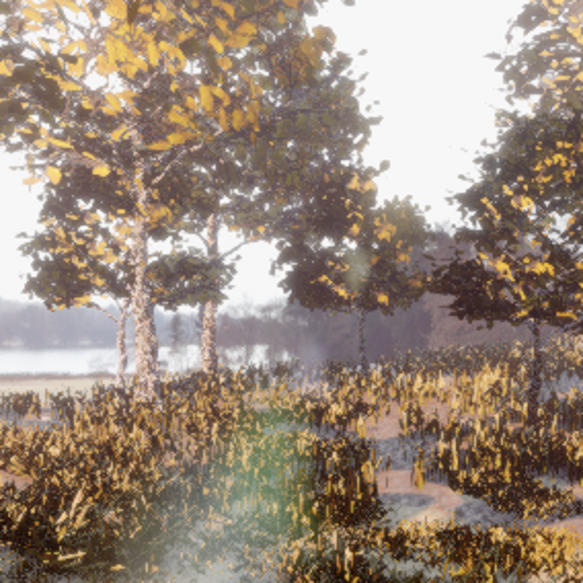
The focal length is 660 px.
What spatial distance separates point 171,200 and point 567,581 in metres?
26.3

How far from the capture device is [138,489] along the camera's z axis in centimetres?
1875

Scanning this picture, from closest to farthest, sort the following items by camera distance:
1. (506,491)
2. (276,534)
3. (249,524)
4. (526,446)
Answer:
1. (276,534)
2. (249,524)
3. (506,491)
4. (526,446)

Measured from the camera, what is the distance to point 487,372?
3381 centimetres

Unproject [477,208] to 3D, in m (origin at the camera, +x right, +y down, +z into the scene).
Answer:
(7.29, -3.20, 25.11)

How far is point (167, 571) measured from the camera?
13.2 metres

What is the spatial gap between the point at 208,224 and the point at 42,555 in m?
31.9

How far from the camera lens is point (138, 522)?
49.0 ft

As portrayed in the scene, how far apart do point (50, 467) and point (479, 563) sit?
53.3 feet

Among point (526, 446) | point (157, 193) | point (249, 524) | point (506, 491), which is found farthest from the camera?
point (157, 193)

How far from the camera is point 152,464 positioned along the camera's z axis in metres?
21.2

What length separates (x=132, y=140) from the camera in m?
34.7

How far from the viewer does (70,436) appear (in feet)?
88.2

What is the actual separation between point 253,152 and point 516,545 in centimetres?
2509

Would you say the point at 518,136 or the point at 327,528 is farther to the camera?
the point at 518,136

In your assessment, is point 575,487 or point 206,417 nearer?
point 575,487

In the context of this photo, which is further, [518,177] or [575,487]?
[518,177]

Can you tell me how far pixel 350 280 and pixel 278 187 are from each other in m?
9.61

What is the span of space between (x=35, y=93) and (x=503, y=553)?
24.0 meters

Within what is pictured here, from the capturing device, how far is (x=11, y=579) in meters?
12.0

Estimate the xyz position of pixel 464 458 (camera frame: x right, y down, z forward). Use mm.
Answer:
(5709, 5457, 20851)

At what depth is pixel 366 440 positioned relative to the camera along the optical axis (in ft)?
81.5

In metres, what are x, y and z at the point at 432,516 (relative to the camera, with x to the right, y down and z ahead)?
(3.70, 5.85, 16.66)
